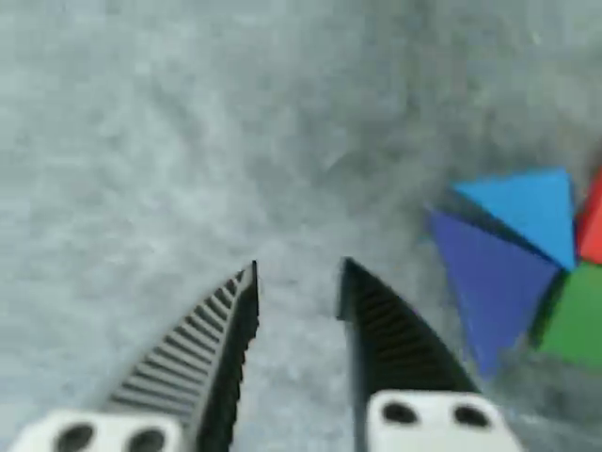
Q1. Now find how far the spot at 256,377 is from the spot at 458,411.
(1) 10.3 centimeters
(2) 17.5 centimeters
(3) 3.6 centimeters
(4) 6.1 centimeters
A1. (1)

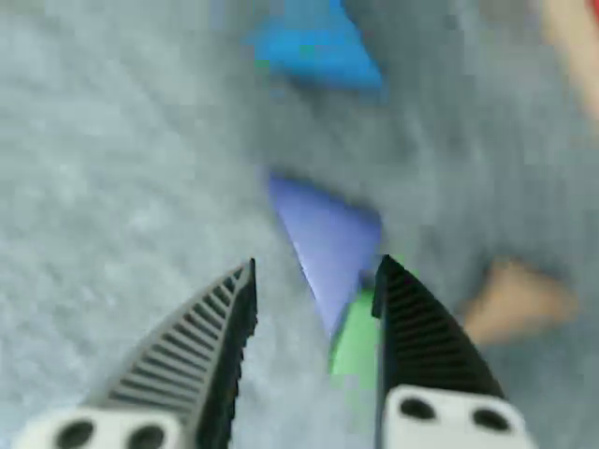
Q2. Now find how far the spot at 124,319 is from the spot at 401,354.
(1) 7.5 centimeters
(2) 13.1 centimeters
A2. (2)

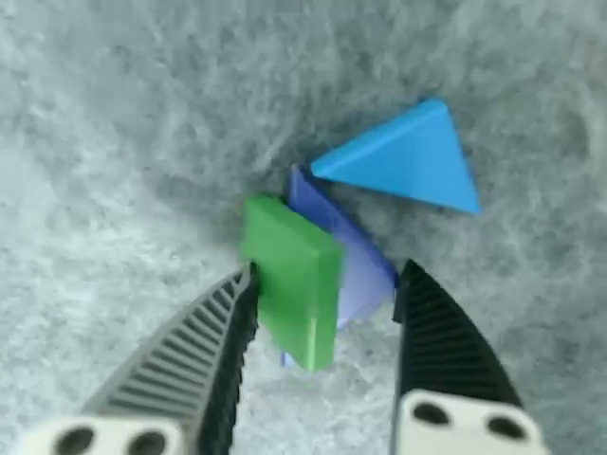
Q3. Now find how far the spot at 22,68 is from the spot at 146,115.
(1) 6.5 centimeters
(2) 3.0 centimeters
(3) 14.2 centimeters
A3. (2)

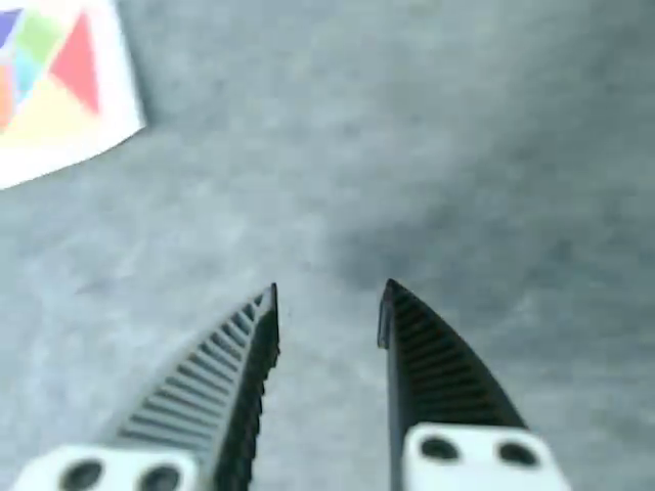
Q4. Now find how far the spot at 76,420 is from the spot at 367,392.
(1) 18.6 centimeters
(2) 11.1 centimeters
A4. (2)

